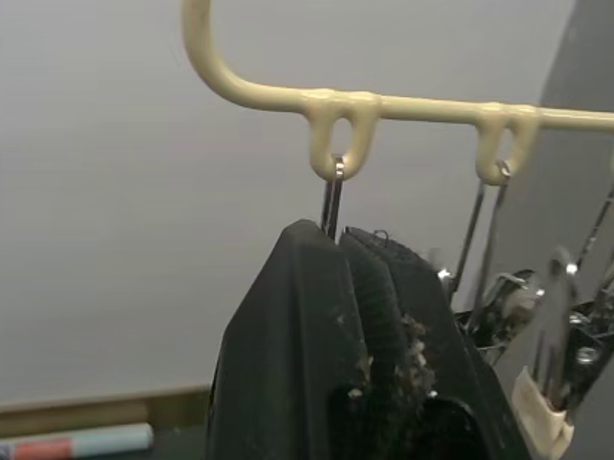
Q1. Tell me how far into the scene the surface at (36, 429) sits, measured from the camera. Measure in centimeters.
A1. 81.6cm.

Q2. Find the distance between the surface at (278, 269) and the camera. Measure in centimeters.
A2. 7.9cm.

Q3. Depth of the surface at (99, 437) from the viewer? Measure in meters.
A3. 0.822m.

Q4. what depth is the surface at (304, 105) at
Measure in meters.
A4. 0.128m.

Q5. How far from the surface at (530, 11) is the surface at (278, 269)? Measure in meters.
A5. 0.759m.

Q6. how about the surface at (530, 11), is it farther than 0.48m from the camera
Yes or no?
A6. Yes.

